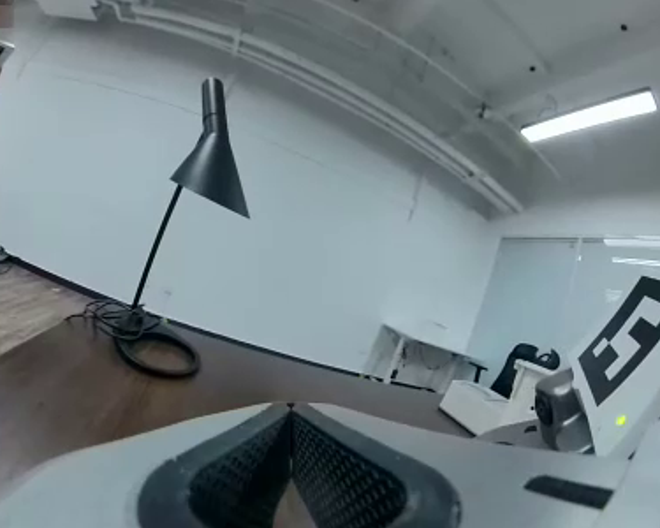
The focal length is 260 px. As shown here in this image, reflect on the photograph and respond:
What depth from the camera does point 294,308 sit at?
2.709m

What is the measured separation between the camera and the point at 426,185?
126.85 inches

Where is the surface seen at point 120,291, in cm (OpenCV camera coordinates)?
(-199.7, 25.3, 205.6)

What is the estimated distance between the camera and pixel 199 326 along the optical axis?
237.1cm

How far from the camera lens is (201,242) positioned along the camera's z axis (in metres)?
2.331

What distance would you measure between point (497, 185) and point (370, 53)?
2.073 m

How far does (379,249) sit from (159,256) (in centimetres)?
231.5

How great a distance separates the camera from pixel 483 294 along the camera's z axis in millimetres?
3401

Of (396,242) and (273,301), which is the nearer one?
(273,301)

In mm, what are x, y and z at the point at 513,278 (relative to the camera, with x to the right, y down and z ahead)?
(2249, 164, 3010)

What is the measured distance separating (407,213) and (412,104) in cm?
129.8

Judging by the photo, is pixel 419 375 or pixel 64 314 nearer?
pixel 64 314

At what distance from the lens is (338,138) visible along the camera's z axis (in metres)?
2.796

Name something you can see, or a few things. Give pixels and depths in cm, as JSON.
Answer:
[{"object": "black lamp", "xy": [212, 161], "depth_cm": 37.0}]

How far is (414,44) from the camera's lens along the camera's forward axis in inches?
97.05

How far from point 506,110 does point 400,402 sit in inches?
132.26

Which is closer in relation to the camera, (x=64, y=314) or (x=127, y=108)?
(x=64, y=314)

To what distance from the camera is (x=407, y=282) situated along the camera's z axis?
3156mm
